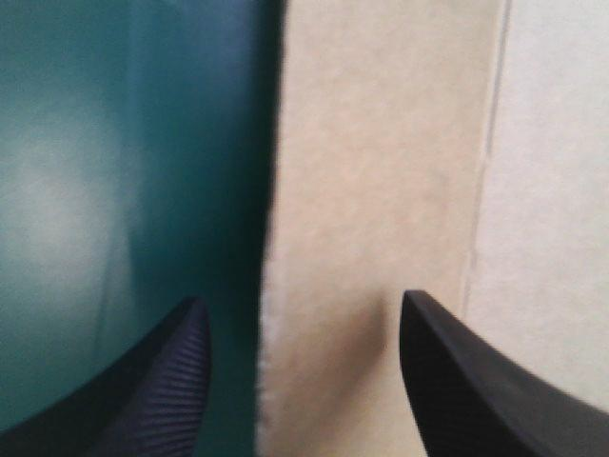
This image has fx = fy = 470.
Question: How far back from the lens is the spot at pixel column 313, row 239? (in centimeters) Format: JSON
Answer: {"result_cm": 11}

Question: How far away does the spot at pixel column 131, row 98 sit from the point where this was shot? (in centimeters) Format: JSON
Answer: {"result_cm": 15}

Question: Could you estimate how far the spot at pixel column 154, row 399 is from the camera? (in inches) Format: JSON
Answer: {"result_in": 3}

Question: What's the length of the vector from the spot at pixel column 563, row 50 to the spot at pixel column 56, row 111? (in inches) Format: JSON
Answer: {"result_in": 7}

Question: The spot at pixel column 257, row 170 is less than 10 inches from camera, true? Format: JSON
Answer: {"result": true}

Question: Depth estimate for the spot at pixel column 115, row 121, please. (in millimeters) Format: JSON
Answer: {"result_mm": 150}

